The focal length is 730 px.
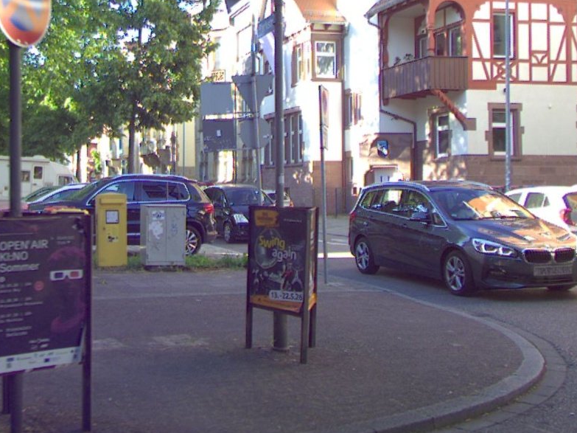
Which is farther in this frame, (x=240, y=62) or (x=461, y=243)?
(x=240, y=62)

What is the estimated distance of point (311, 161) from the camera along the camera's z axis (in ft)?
120

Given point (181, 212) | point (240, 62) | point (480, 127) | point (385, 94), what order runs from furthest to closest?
1. point (240, 62)
2. point (385, 94)
3. point (480, 127)
4. point (181, 212)

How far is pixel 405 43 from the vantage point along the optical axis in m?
34.2

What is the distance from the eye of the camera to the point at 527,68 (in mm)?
32088

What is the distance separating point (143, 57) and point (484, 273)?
16.2 m

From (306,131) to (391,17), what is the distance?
656cm

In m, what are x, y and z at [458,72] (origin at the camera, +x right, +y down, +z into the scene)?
(6.53, -5.53, 30.93)

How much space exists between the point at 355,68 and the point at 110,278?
87.9 feet

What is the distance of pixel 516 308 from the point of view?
9942mm

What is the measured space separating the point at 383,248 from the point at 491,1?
69.9 ft

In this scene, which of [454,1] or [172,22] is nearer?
[172,22]

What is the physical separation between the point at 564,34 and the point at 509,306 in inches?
1007

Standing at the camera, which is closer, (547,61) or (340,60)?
(547,61)

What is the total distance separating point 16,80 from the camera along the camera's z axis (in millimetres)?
40243

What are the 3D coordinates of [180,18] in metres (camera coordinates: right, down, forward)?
(-3.47, -6.17, 23.35)

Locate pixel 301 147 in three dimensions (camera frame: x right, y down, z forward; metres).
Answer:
(0.58, -3.35, 38.09)

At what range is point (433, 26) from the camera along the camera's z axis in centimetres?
3053

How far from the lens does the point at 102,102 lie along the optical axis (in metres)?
24.0

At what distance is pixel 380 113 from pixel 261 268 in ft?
91.6

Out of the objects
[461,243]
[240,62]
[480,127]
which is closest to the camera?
[461,243]

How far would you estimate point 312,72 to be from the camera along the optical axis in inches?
1421

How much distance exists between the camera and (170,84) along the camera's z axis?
23.5 m
